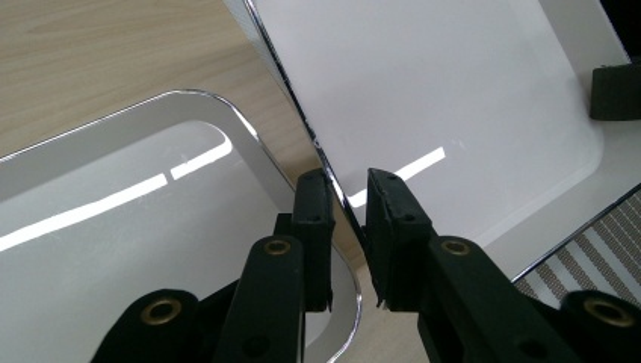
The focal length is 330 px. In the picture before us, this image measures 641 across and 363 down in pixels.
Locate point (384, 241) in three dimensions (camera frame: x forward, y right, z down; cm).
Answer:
(7.9, 1.5, 1.4)

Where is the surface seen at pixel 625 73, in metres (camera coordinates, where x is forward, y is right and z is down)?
(0.140, 0.130, -0.046)

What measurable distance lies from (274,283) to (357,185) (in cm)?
6.0

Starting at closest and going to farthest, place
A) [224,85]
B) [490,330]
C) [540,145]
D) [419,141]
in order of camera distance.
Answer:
[490,330] < [419,141] < [540,145] < [224,85]

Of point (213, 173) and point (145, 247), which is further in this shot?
point (213, 173)

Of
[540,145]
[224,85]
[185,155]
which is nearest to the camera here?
[540,145]

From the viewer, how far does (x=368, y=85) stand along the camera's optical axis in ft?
0.414

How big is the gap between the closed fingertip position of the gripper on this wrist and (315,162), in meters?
0.092

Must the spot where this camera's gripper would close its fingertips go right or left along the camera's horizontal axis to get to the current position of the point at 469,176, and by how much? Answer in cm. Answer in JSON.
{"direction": "right", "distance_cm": 5.3}

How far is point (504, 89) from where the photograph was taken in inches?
6.00

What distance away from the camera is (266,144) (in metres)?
0.199

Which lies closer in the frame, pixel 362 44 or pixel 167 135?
pixel 362 44

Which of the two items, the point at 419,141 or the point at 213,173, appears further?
the point at 213,173

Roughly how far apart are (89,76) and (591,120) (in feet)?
0.891

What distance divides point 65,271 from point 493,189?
193 millimetres

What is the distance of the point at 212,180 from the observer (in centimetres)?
17.8

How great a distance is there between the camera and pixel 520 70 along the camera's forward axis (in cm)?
15.6

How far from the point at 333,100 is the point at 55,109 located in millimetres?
159

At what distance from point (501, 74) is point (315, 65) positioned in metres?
0.092

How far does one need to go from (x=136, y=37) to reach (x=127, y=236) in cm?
12.8

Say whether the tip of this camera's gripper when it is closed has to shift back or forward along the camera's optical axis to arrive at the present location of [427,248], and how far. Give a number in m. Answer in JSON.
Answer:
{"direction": "back", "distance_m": 0.042}

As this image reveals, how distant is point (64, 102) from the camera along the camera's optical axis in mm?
178

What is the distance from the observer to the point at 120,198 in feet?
0.535

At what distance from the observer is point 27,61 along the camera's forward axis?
7.16 inches

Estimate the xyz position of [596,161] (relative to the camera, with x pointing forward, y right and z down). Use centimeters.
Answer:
(16.2, 13.7, -1.0)

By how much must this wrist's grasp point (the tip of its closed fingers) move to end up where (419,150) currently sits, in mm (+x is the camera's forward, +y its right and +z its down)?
(14, 29, -20)

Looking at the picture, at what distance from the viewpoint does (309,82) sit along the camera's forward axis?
0.392 feet
